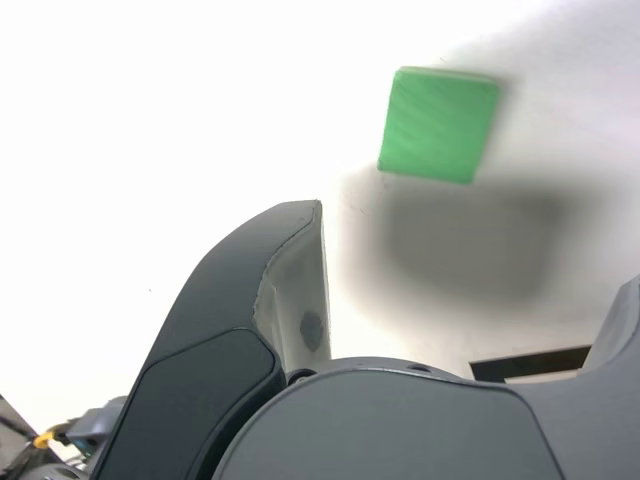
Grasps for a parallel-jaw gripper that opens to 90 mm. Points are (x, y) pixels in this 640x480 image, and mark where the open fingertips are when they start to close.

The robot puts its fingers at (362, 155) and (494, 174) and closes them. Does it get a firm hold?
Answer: Yes

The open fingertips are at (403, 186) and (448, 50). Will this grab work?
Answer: Yes

